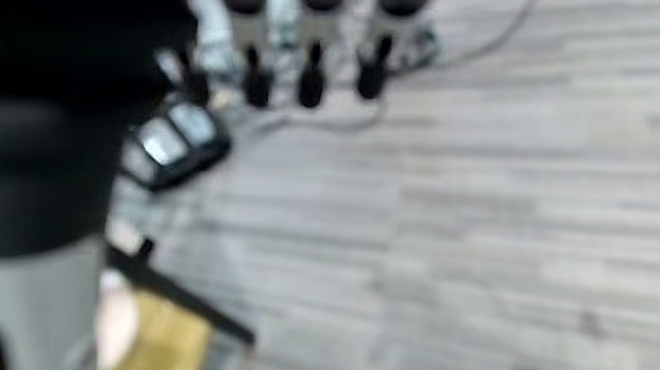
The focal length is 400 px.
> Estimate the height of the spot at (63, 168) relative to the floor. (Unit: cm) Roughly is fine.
60 cm
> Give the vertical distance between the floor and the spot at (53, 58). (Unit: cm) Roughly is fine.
62 cm
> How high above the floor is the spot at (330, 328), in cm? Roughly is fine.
0 cm
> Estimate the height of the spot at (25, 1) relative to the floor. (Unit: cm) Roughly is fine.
62 cm
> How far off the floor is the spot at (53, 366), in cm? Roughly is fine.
55 cm
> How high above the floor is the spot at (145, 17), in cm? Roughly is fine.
61 cm
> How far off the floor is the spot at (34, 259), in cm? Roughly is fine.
58 cm
